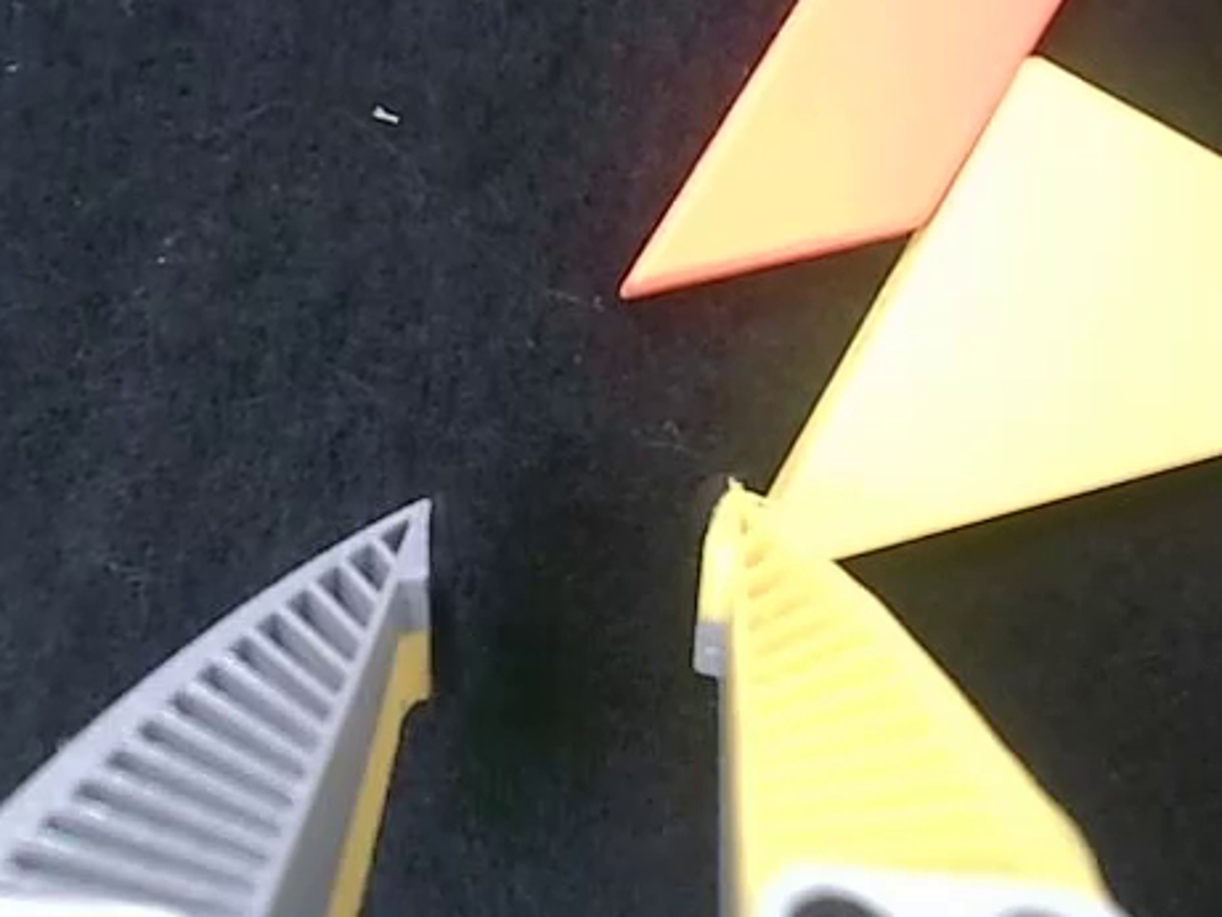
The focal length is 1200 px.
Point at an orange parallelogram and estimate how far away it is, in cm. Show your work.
Location: (862, 107)
Opposite edges: (785, 26), (972, 142)
Size in the image = sqrt((972 - 785)**2 + (142 - 26)**2) = 220 px
Actual size ~ 2.5 cm
Depth = focal length * actual size / size in the image = 1200 * 2.5 / 220 = 13.6 cm
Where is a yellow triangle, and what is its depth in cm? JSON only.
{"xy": [1117, 306], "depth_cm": 13.6}
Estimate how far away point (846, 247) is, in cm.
13.9
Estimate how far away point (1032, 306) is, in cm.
13.6
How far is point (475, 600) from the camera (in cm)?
14.1
